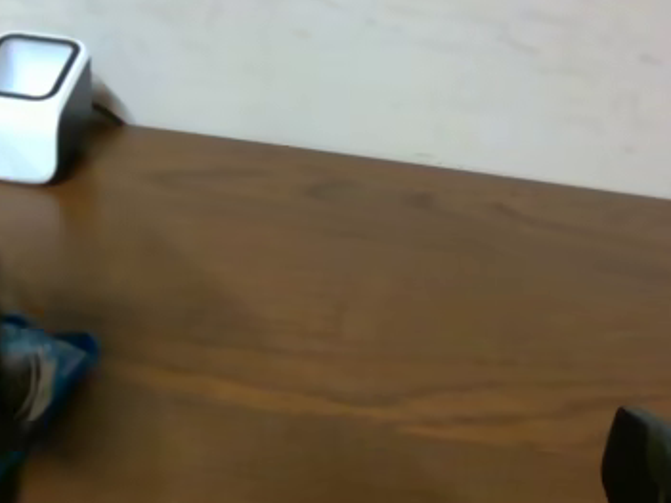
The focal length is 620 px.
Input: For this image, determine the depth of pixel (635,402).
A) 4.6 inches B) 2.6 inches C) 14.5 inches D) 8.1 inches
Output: C)
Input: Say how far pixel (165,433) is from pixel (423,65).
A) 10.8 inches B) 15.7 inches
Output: B)
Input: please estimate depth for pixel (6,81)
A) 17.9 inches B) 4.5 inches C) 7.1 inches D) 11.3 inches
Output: A)
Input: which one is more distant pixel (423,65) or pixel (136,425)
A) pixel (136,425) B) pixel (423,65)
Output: B)
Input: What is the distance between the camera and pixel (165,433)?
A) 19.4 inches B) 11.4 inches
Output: B)
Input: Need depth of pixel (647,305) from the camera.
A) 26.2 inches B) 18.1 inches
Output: B)
